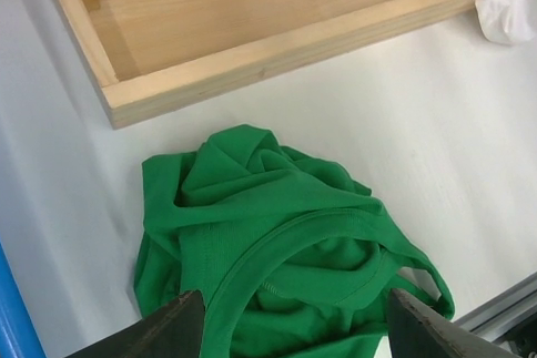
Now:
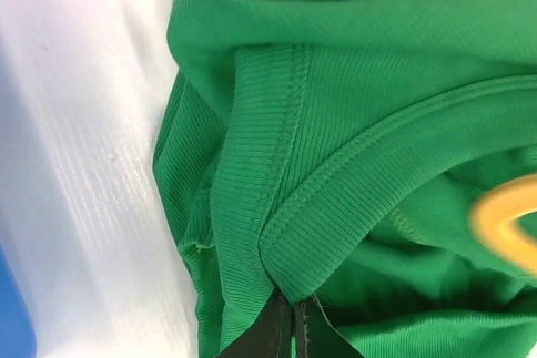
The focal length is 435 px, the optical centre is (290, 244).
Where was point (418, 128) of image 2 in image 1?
[266, 245]
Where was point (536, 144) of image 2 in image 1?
[322, 240]
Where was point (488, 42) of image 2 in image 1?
[286, 207]
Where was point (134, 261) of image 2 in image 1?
hidden
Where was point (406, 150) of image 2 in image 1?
[263, 255]
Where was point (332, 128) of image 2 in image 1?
[228, 250]
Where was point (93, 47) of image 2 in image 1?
[94, 232]
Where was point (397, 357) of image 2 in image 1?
out of view
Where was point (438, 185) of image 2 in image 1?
[283, 269]
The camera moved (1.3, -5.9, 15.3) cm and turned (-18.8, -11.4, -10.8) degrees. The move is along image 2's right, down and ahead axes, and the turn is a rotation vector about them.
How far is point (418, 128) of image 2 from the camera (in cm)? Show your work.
Match in image 1: (266, 245)
Lens distortion: small
Without the rotation = (266, 245) rotated by (18.8, 11.4, 10.8) degrees = (369, 100)
Parallax in x = 369 - 418 = -49 px
Pixels from centre = 369 - 290 = 79 px
Depth = (focal length × move right - pixels from centre × move ahead) / parallax = (435 × 1.3 - 79 × 15.3) / (-49) = (565.5 - 1208.7) / (-49) = -643.2 / (-49) = 13.1 cm
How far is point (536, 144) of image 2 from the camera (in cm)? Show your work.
Match in image 1: (322, 240)
Lens distortion: small
Without the rotation = (322, 240) rotated by (18.8, 11.4, 10.8) degrees = (431, 105)
Parallax in x = 431 - 536 = -105 px
Pixels from centre = 431 - 290 = 141 px
Depth = (focal length × move right - pixels from centre × move ahead) / parallax = (435 × 1.3 - 141 × 15.3) / (-105) = (565.5 - 2157.3) / (-105) = -1591.8 / (-105) = 15.2 cm
